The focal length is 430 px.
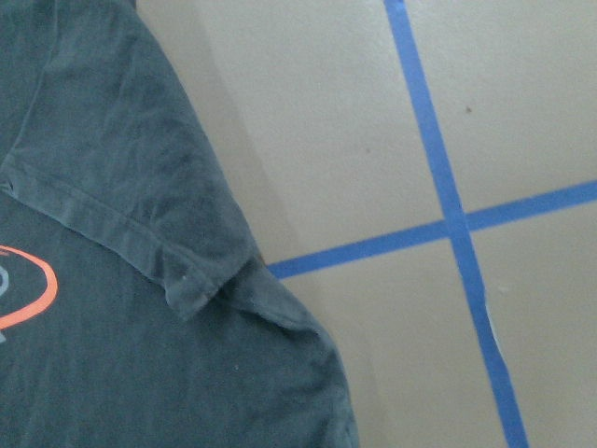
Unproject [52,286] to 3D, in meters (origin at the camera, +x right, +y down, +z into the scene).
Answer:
(-0.160, 0.041, 0.278)

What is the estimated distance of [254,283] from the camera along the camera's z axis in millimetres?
232

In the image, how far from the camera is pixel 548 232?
0.697 ft

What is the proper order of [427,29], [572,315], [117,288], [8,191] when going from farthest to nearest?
[8,191]
[117,288]
[427,29]
[572,315]

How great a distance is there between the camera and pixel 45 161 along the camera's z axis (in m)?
0.283

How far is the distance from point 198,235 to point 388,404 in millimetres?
135

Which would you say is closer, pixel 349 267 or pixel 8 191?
pixel 349 267

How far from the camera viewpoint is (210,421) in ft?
0.807

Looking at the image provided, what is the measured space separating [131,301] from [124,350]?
0.030 meters

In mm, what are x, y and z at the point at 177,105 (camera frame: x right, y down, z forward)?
(-70, -67, 247)

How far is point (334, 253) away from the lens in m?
0.237

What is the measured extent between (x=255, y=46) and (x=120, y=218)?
0.432 ft

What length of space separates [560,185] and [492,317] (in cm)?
7.4

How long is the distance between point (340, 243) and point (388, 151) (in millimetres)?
56

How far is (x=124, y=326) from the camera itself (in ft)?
0.865

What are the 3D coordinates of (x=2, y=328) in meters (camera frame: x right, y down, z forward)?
(-0.198, 0.070, 0.286)

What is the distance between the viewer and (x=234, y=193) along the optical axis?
0.829 ft

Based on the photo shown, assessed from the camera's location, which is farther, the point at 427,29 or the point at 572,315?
the point at 427,29

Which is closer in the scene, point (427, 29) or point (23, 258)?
point (427, 29)

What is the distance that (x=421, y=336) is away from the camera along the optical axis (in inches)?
8.79

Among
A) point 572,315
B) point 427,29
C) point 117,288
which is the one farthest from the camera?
point 117,288

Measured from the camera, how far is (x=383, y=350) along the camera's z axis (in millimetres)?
227

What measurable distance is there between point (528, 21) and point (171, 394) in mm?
283
